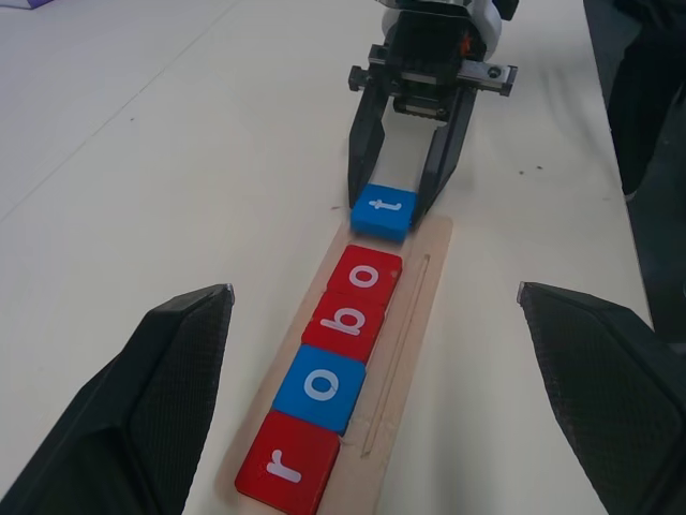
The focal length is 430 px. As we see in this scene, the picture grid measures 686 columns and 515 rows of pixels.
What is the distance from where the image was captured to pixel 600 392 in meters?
0.074

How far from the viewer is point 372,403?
169mm

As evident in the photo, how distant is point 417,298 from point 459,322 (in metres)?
0.022

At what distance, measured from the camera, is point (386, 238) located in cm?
22.4

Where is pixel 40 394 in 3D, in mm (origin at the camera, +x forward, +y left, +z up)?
(194, 140, -65)

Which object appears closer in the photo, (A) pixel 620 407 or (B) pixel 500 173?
(A) pixel 620 407

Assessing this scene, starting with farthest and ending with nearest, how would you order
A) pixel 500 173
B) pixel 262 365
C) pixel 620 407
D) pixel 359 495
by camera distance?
pixel 500 173 > pixel 262 365 > pixel 359 495 > pixel 620 407

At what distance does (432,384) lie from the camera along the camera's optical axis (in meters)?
0.173

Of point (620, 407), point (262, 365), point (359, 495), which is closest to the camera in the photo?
point (620, 407)

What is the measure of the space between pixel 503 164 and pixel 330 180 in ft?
0.339

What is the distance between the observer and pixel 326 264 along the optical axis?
227mm

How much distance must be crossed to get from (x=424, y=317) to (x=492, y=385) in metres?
0.040

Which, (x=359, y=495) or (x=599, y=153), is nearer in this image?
(x=359, y=495)

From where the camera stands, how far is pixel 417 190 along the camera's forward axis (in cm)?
24.9

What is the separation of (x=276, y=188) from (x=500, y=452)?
0.612 ft

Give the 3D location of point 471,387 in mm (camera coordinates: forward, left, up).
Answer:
(171, -50, -53)

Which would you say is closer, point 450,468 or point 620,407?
point 620,407

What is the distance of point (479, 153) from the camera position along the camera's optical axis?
0.863ft

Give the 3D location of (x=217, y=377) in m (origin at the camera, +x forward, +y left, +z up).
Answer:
(0.091, 0.028, -0.026)

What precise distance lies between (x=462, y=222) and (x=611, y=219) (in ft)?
0.257

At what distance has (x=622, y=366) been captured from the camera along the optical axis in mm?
68

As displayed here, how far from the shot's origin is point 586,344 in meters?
0.077

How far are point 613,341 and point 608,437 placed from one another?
0.017 meters
